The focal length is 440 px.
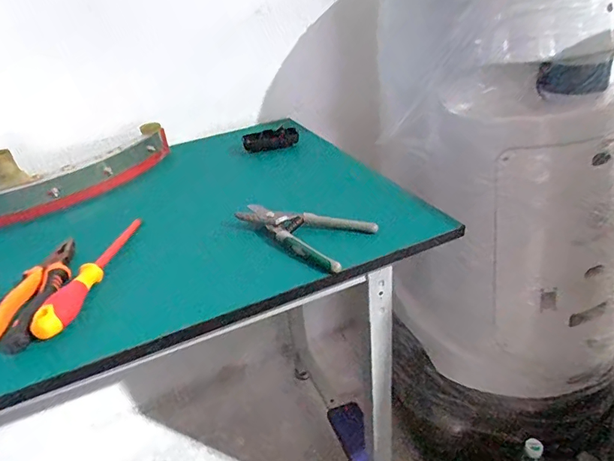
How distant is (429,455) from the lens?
40.59 inches

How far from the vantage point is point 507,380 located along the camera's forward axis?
3.076ft

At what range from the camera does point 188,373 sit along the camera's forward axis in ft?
4.372

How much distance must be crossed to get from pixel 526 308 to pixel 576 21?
516 mm

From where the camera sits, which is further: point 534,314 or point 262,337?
point 262,337

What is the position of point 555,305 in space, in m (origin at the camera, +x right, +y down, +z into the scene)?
(0.474, 0.144, 0.839)

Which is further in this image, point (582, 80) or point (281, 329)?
point (281, 329)

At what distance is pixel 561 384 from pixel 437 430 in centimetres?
29.2

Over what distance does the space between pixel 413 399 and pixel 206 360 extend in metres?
0.630

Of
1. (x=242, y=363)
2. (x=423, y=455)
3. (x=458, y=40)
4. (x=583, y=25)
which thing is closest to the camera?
(x=583, y=25)

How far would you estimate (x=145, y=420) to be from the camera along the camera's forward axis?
49.54 inches

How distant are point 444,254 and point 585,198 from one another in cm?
26.1

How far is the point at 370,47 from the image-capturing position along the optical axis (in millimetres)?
957

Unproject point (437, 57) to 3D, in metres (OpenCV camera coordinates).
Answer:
(0.218, -0.289, 0.733)

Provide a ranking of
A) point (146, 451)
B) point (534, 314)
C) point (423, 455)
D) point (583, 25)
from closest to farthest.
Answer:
point (583, 25) → point (534, 314) → point (423, 455) → point (146, 451)

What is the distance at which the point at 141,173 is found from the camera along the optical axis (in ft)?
2.750

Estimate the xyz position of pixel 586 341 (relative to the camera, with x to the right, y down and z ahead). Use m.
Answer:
(0.559, 0.223, 0.879)

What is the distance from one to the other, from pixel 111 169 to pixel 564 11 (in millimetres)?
721

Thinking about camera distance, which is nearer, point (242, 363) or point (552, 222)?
point (552, 222)

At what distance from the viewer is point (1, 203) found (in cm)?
68.6

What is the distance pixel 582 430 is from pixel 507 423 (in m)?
0.145

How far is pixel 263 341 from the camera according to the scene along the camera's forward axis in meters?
1.297

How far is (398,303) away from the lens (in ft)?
3.291
